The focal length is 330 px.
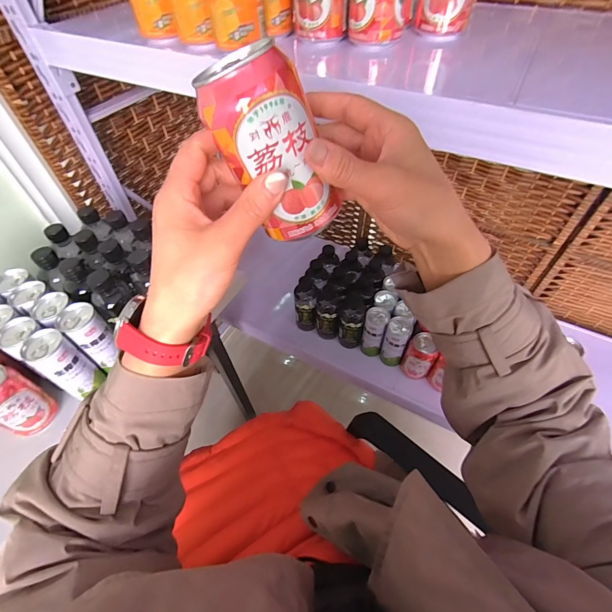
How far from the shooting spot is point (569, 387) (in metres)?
0.281

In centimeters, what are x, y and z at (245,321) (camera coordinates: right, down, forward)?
(-16.5, 4.1, 90.8)

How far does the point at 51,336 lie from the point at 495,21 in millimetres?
894

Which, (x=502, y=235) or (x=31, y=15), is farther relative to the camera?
(x=502, y=235)

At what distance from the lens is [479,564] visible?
7.53 inches

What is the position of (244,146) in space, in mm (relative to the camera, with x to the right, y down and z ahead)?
(-36, -95, 198)

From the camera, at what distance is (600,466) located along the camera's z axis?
25.0cm

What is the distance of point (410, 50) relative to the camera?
456 mm

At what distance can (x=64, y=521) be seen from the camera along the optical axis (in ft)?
0.775

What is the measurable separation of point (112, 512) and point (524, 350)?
13.22 inches

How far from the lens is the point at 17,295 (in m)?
0.520

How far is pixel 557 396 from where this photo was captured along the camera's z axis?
27.7 cm

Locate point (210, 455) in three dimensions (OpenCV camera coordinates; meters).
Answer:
(-0.188, 0.293, 0.657)

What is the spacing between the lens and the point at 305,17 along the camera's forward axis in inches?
16.00

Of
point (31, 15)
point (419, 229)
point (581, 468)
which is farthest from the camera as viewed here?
point (31, 15)

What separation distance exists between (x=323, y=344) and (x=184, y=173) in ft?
2.261

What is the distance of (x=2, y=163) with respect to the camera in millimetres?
630

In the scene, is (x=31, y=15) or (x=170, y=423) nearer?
(x=170, y=423)

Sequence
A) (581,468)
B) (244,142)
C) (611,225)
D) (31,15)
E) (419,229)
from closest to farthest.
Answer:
1. (244,142)
2. (419,229)
3. (581,468)
4. (31,15)
5. (611,225)

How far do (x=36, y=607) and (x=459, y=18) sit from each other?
671 millimetres

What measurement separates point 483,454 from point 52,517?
13.36 inches

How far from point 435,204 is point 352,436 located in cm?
56.5

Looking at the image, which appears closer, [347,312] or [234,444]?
[234,444]
